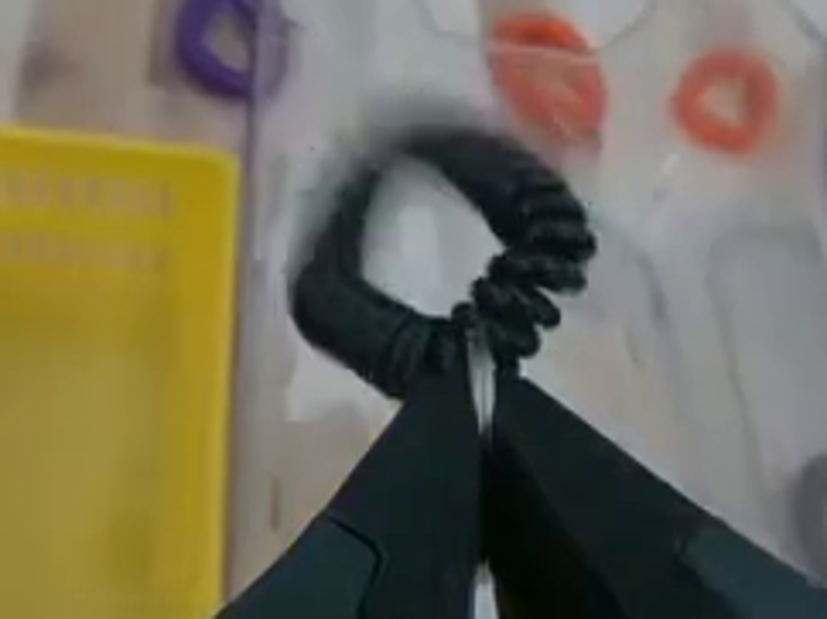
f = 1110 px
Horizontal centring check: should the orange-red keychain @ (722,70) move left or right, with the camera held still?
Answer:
Left.
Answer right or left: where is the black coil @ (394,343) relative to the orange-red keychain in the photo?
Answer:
Left.
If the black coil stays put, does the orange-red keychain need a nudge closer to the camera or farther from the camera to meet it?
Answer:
Closer.
